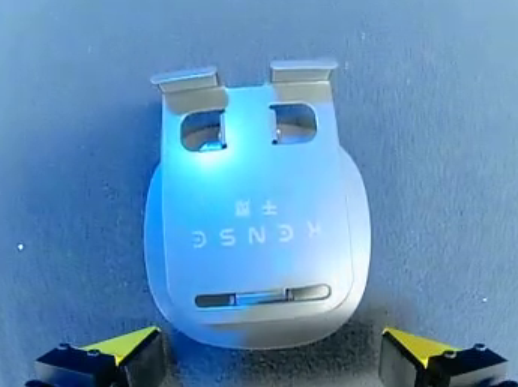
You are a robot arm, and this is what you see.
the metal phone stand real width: 83 millimeters
